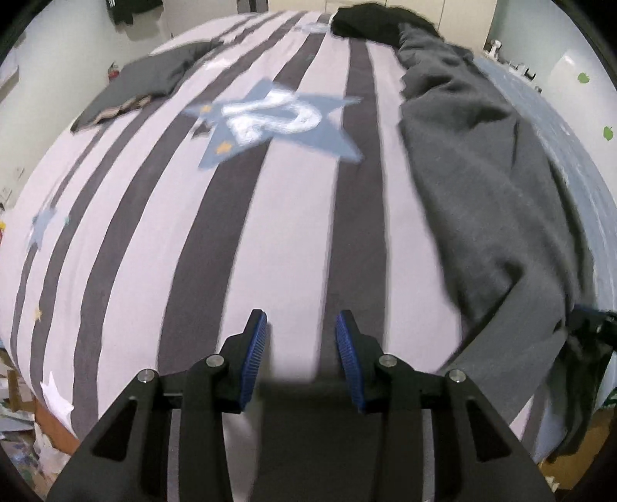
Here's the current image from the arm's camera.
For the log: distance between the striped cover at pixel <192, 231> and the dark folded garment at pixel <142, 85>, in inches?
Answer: approx. 14.2in
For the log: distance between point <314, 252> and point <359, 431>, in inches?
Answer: approx. 4.5in
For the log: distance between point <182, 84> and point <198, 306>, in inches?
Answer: approx. 14.1in
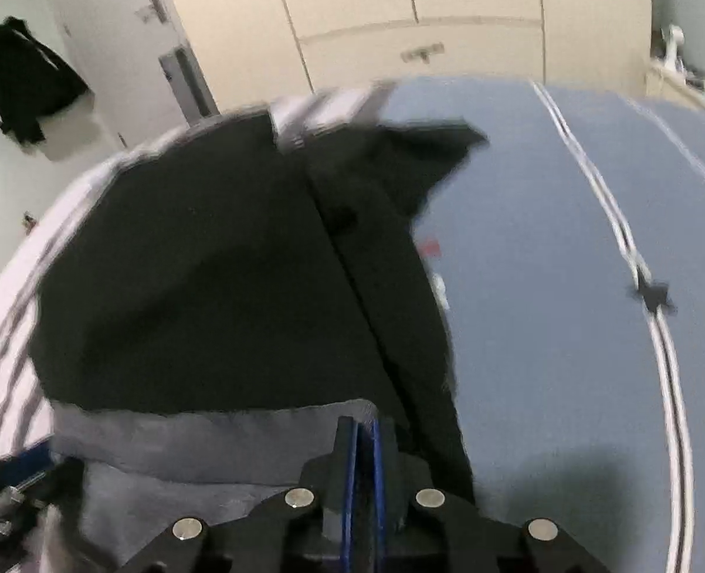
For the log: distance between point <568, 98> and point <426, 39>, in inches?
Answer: approx. 29.0in
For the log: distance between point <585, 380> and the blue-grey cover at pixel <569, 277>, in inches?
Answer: approx. 3.1in
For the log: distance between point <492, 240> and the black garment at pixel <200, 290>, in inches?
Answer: approx. 8.1in
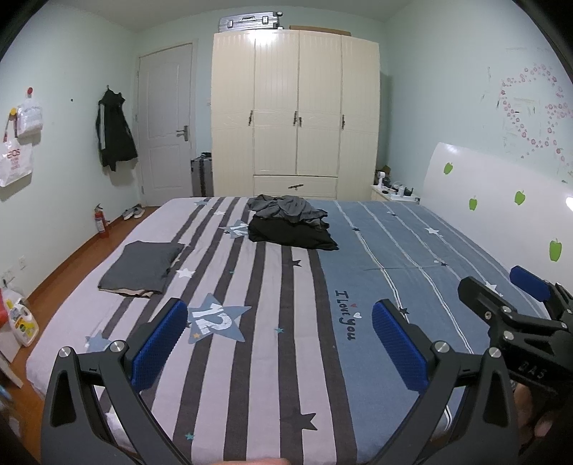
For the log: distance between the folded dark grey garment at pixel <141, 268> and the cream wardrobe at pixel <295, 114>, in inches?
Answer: approx. 67.5in
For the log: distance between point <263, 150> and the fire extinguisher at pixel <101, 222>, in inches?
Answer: approx. 73.2in
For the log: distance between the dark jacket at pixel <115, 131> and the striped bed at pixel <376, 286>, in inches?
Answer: approx. 107.3in
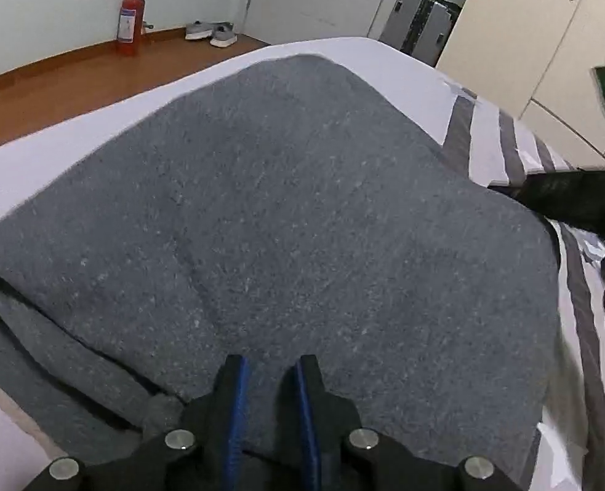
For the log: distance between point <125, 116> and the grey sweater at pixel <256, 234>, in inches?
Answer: approx. 8.4in
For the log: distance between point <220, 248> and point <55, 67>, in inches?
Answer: approx. 65.5in
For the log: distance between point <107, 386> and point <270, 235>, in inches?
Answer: approx. 3.5in
